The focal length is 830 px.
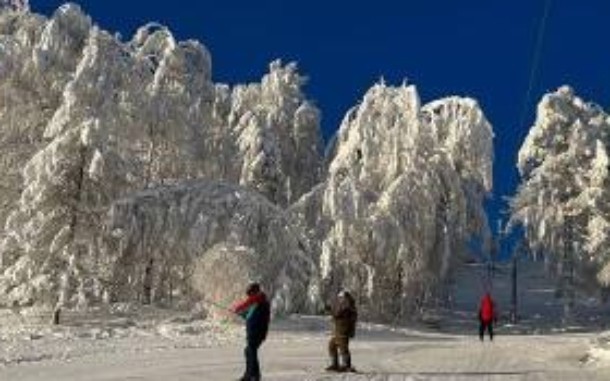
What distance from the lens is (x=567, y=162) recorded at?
4250cm

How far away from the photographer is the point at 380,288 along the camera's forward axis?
104ft

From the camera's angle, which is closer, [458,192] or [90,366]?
[90,366]

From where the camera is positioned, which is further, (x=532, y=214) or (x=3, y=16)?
(x=532, y=214)

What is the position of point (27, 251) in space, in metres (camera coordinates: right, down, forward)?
(-8.10, 1.81, 24.39)

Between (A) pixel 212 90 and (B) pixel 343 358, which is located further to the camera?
(A) pixel 212 90

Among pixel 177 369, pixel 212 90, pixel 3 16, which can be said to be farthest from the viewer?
pixel 212 90

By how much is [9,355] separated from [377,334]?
10650mm

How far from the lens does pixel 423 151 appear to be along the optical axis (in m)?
32.9

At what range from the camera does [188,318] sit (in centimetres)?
2308

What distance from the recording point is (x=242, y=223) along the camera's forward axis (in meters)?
25.5

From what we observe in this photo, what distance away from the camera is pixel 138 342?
733 inches

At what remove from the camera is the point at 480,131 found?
33832 millimetres

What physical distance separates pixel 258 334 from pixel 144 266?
14.4 m

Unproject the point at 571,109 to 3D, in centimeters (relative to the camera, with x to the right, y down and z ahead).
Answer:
(1392, -413, 4388)

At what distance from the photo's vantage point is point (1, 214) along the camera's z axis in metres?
26.8

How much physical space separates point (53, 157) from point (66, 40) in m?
5.08

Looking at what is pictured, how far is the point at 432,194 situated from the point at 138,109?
11367mm

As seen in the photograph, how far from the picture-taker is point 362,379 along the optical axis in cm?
1274

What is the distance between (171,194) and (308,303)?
5.46 meters

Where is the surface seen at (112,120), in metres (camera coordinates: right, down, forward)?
(-5.90, -2.09, 26.00)

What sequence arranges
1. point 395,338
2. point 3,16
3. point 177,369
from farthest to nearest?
point 3,16, point 395,338, point 177,369

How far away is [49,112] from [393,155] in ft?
42.3
